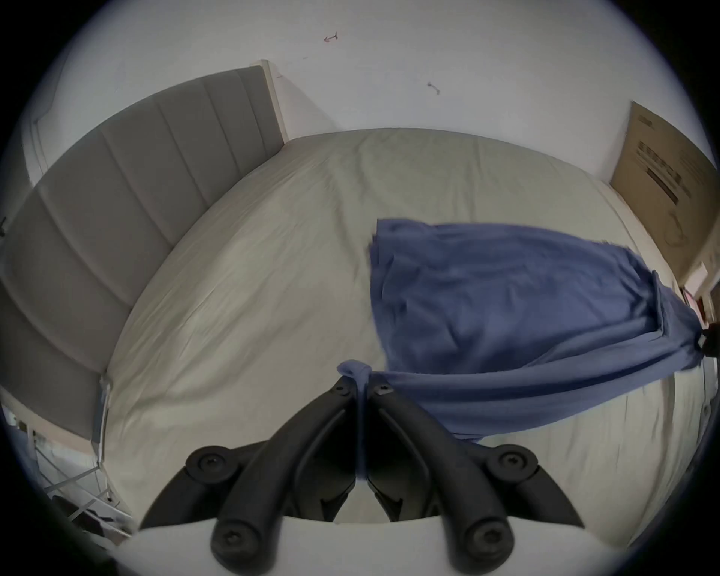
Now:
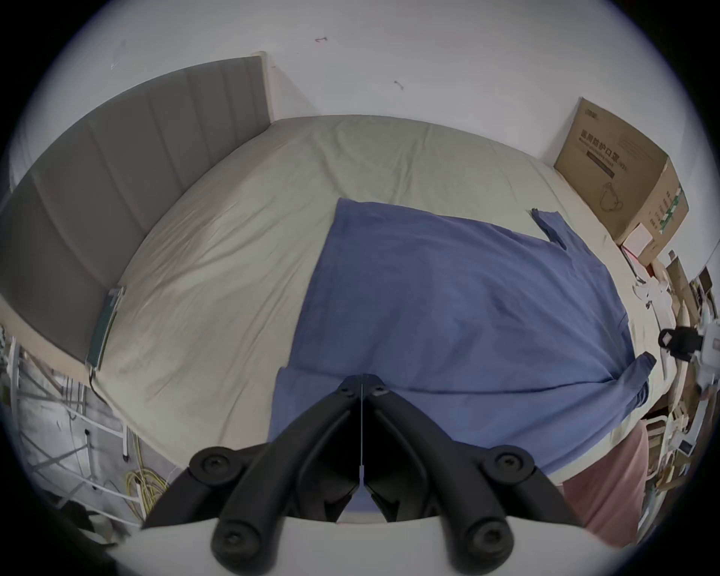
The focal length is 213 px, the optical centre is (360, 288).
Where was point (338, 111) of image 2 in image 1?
[362, 124]
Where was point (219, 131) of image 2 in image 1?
[212, 163]
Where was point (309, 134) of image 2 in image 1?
[324, 159]
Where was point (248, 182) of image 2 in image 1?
[233, 248]
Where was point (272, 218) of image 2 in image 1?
[251, 338]
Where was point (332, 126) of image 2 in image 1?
[355, 146]
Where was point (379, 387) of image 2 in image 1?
on the gripper
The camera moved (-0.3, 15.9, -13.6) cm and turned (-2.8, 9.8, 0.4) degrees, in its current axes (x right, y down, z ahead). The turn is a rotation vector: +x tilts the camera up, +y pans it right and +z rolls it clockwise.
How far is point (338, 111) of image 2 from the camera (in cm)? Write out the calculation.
Same point in image 1: (362, 124)
Lens distortion: too large to triangulate
Depth by eye ≈ 74.7 cm
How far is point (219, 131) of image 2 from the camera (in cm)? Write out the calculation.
Same point in image 1: (212, 163)
Lens distortion: too large to triangulate
Depth by eye ≈ 45.4 cm
